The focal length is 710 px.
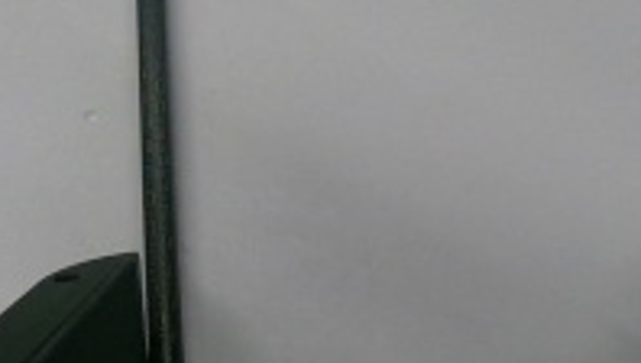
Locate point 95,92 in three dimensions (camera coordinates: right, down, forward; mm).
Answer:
(-41, -16, 132)

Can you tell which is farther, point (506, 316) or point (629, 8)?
point (629, 8)

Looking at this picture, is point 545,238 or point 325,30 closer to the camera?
point 545,238

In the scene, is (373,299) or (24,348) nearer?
(24,348)

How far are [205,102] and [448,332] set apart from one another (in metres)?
0.060

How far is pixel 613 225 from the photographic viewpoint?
117 millimetres

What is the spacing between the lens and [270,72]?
0.437ft

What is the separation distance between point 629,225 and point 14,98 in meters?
0.111

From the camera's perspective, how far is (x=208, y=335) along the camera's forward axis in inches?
4.33

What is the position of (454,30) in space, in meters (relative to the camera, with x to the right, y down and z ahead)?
(0.026, -0.029, 0.137)

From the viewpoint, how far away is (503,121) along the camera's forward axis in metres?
0.127

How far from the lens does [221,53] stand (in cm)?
13.5

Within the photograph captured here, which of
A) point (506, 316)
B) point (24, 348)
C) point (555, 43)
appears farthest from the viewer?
point (555, 43)

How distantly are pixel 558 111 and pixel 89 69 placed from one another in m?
0.087

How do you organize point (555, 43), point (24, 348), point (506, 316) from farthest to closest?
point (555, 43) → point (506, 316) → point (24, 348)

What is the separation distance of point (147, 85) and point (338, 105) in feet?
0.114

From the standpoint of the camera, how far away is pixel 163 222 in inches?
4.68

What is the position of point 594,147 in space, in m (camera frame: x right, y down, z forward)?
(0.049, -0.006, 0.124)

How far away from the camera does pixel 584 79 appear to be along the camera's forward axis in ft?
0.429

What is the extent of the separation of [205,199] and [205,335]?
0.078 feet

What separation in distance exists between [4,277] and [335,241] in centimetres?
5.4

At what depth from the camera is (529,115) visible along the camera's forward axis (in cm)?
12.8

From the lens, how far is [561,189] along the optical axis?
12.0 cm
